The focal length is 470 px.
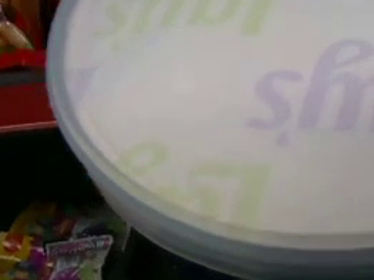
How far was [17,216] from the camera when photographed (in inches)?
34.18

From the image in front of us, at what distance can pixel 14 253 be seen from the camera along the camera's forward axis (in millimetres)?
785

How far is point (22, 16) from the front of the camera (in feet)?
1.50

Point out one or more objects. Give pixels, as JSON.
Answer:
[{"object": "white-lidded chip can", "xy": [321, 85]}]

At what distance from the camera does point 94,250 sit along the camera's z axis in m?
0.75

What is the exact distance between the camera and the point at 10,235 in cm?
82.1

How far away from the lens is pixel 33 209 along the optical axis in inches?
34.37
